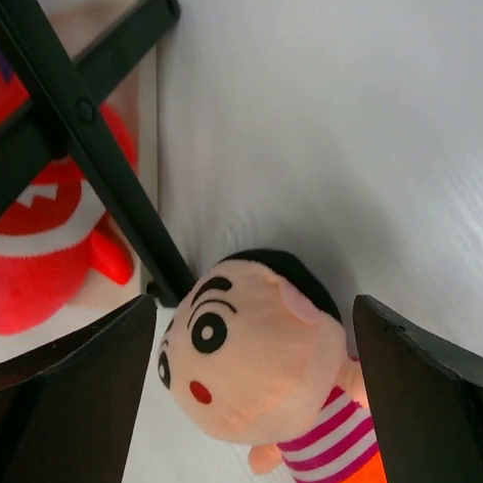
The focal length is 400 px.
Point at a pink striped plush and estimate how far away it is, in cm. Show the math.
Position in the image: (333, 450)
Edges: (313, 428), (356, 470)
Span in the image = √((356 − 313)² + (470 − 428)²) = 60 px
Real span ≈ 2.9 cm
Distance from the camera = focal length × real span / span in the image = 400 × 2.9 / 60 = 19.3 cm
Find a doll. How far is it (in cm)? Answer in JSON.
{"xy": [256, 365], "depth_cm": 19.4}
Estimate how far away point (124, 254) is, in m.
0.288
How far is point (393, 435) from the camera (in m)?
0.105
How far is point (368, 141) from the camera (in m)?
0.260
